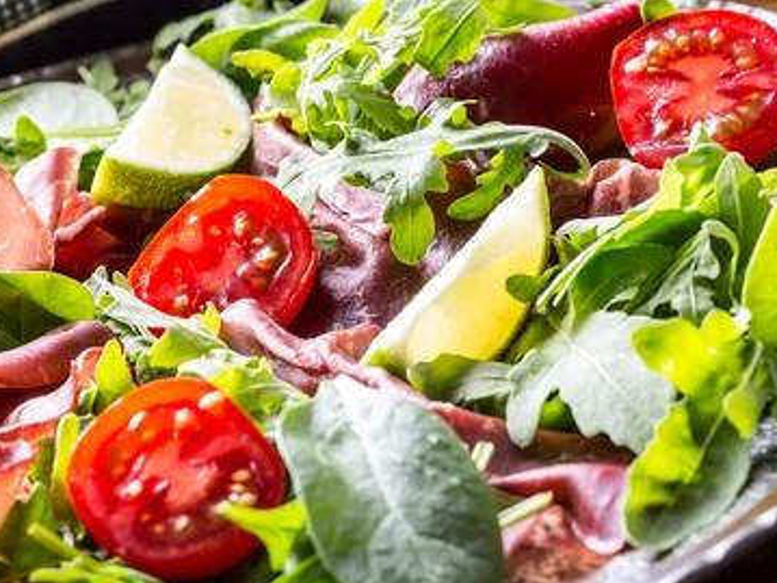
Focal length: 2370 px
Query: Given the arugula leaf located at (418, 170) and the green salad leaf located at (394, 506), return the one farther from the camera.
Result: the arugula leaf
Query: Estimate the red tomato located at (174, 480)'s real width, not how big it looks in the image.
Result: 39 mm
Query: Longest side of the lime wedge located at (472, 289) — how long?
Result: 47 mm
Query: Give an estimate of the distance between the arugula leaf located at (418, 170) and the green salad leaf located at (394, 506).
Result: 103 mm
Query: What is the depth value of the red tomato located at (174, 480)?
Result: 425 mm
